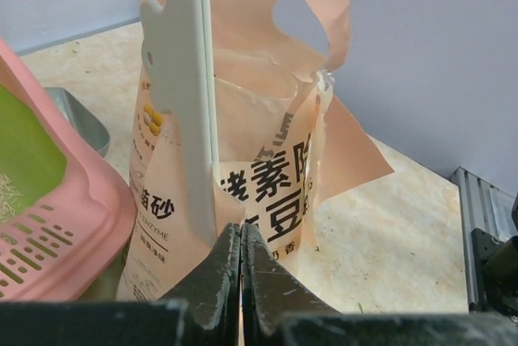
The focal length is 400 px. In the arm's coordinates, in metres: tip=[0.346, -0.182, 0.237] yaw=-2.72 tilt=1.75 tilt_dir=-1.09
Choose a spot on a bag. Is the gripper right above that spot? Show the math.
Bag: pixel (276, 102)
Where the gripper would land: below the image
Offset right in the image ≈ 0.007 m
Offset up in the image ≈ 0.050 m
Image right, in the arm's axes = (cos(yaw), sin(yaw)) = (cos(-2.72), sin(-2.72)) = (-0.912, -0.409)
Image up, in the arm's axes = (-sin(yaw), cos(yaw)) = (0.409, -0.912)
Move = offset right * image right + offset up * image up = 0.007 * (-0.912, -0.409) + 0.050 * (0.409, -0.912) = (0.014, -0.048) m
Target = tip + move = (0.346, -0.182) + (0.014, -0.048) = (0.360, -0.230) m
Distance to move = sqrt(0.014^2 + (-0.048)^2) = 0.050 m
Lined up (within 0.02 m)? 0.050 >= 0.02, so no
